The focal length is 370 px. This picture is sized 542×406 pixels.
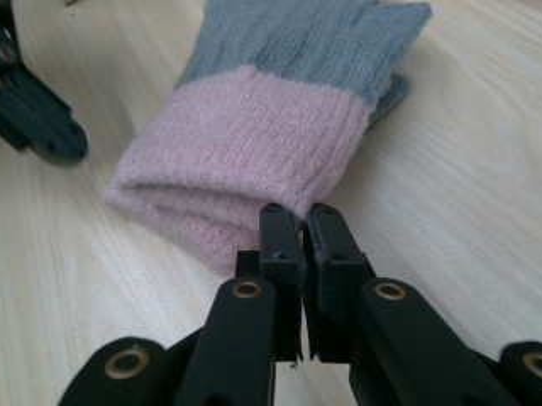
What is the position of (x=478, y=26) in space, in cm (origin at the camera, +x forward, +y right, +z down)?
(17.6, 9.8, -8.4)

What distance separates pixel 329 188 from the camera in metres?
0.119

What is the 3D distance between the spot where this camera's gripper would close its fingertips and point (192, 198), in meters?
0.038

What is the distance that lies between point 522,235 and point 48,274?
19.1 cm

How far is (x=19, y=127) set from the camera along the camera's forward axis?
14.0cm

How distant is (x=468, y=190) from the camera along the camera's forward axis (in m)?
0.141

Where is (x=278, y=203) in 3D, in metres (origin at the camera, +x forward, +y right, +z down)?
(0.106, 0.002, 0.000)

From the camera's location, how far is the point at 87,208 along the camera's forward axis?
0.569 feet

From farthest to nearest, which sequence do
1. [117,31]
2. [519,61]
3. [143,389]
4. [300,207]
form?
[117,31]
[519,61]
[300,207]
[143,389]

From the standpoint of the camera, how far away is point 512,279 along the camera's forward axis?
0.125 m

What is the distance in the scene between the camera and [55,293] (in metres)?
0.156

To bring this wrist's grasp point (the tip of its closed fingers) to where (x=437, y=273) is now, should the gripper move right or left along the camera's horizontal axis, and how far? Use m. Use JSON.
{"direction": "right", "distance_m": 0.053}

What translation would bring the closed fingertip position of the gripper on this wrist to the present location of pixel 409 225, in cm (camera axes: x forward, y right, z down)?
(2.7, 4.6, 0.2)

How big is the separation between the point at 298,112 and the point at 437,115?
0.072m

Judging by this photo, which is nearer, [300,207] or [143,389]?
[143,389]

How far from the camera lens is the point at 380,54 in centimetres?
13.0

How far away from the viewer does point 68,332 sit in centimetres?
14.7

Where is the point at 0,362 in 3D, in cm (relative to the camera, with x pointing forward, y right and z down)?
(14.7, -11.1, 6.6)

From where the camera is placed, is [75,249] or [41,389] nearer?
[41,389]

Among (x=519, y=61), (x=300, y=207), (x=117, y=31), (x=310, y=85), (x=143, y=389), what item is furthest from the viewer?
(x=117, y=31)

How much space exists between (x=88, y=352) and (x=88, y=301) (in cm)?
2.0

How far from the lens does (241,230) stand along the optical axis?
0.419ft

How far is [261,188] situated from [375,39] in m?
0.077

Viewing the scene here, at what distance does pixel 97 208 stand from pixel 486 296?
0.164 m

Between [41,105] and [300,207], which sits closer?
[300,207]

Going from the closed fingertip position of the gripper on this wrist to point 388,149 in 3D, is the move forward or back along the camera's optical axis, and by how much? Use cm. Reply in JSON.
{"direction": "forward", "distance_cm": 4.3}

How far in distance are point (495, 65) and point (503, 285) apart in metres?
0.099
